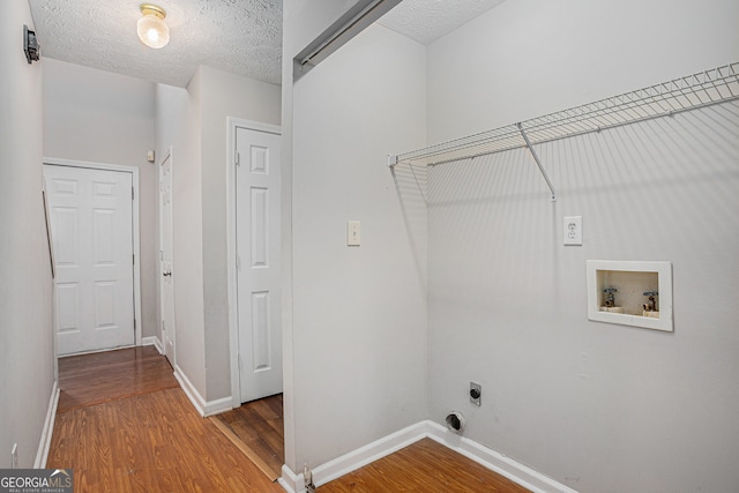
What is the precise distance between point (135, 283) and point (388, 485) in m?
3.84

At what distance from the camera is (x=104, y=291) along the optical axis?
4156mm

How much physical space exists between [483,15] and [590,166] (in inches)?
40.0

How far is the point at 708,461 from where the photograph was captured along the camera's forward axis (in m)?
1.26

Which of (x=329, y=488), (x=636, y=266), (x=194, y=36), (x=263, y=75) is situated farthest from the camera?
(x=263, y=75)

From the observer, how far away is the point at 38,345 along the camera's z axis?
204 cm

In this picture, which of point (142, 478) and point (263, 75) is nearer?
point (142, 478)

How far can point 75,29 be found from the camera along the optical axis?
7.04 feet

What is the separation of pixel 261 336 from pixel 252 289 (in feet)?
1.23

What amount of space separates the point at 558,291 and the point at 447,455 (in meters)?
1.09

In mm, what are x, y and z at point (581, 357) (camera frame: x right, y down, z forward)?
(904, 473, 1579)

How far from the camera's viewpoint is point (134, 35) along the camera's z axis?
2.22 meters

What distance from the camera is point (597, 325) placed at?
1529mm

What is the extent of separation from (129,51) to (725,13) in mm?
3022

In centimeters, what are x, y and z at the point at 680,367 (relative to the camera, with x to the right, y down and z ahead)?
(111, 43, 132)

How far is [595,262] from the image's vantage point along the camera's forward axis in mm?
1521

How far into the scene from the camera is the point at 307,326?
1.80 metres

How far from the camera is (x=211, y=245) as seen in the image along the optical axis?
103 inches

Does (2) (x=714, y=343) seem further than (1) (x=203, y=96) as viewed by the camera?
No

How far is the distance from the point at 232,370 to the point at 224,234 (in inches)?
38.6

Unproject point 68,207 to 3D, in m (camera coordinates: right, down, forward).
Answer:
(-3.21, -0.42, 3.96)

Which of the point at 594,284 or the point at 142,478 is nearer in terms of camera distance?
the point at 594,284

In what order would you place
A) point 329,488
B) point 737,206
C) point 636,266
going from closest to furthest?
point 737,206 → point 636,266 → point 329,488
